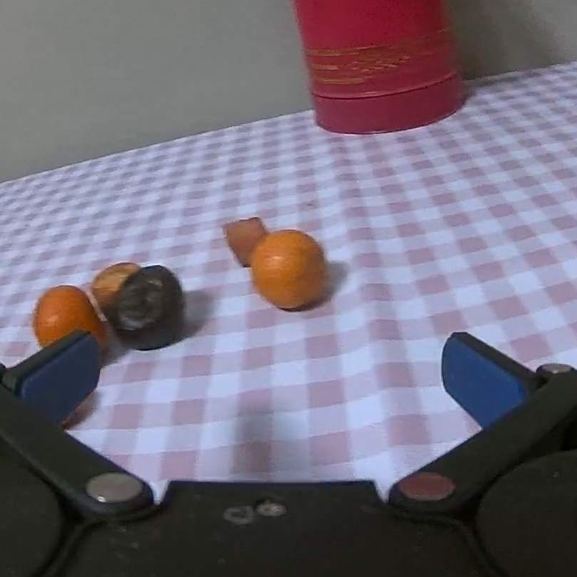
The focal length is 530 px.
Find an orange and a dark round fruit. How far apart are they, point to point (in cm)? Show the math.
Orange: at (287, 262), depth ≈ 24.2 cm
Dark round fruit: at (149, 310), depth ≈ 24.6 cm
Gap across the image ≈ 7.0 cm
Depth gap = 24.6 - 24.2 = 0.4 cm
Total distance = √(gap across the image² + depth gap²) = √(7.0² + 0.4²) = 7.0 cm
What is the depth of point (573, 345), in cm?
18.5
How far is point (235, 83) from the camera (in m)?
0.578
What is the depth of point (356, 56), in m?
0.429
